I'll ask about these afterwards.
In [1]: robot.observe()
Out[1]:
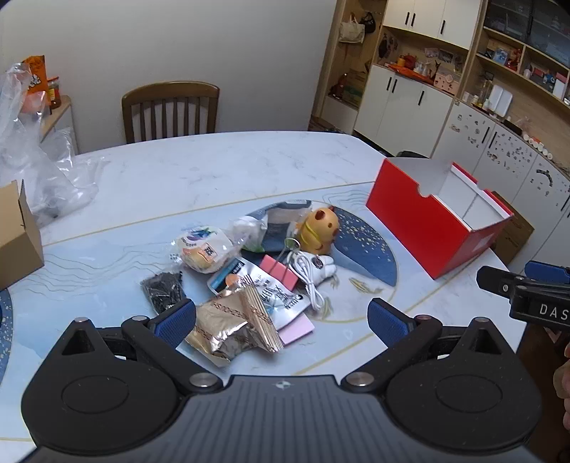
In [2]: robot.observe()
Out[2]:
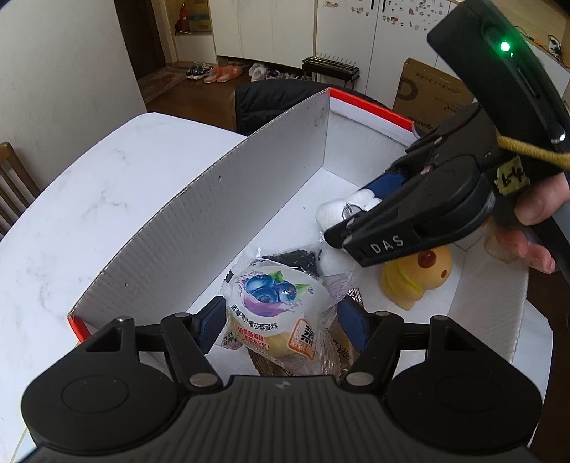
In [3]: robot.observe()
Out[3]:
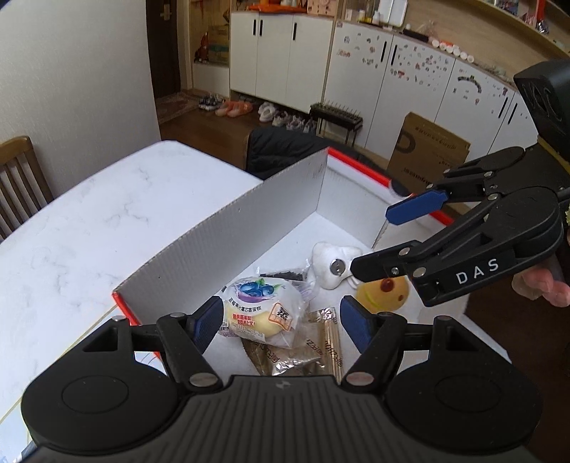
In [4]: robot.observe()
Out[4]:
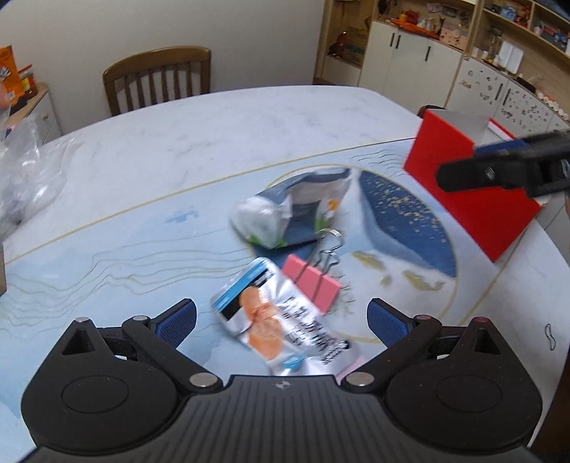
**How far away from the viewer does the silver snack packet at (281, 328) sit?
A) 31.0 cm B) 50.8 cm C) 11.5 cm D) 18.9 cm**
D

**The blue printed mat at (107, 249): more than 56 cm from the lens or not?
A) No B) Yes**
A

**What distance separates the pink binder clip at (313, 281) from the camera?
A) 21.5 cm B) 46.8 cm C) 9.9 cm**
A

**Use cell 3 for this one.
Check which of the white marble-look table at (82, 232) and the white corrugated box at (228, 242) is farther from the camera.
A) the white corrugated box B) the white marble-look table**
B

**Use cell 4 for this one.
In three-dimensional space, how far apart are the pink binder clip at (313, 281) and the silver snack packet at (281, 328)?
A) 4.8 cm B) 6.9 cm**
A

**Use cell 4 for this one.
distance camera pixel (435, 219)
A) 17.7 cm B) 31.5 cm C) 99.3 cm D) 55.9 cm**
B

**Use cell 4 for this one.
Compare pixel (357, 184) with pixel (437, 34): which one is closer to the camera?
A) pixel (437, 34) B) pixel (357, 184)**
B

